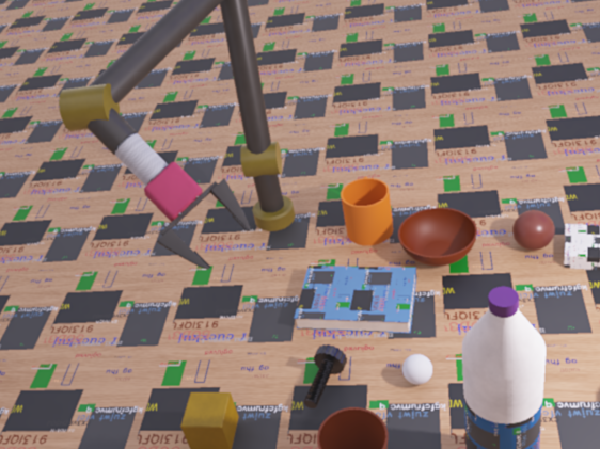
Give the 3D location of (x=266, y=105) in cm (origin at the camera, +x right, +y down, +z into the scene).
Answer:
(-8.0, -28.5, 181.2)

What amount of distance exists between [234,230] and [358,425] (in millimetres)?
560

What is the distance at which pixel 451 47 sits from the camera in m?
1.884

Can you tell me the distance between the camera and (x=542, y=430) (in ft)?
3.317

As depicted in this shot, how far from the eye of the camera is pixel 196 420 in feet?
3.409

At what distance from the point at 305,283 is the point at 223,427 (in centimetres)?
31.9

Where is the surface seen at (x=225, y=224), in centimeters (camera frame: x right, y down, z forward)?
(-14.4, 0.0, 147.3)

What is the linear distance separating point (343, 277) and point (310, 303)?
0.251 feet

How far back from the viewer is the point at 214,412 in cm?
104.6

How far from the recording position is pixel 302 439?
1058mm

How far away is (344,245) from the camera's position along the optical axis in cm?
136.7

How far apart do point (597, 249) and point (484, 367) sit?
50.9cm

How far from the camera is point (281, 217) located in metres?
1.411

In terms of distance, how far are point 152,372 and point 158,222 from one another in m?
0.398

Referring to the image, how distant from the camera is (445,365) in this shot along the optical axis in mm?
1121

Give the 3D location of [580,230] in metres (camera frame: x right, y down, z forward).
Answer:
(0.461, 0.011, 1.258)

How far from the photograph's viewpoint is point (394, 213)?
141.5 centimetres

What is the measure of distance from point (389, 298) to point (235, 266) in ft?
1.009
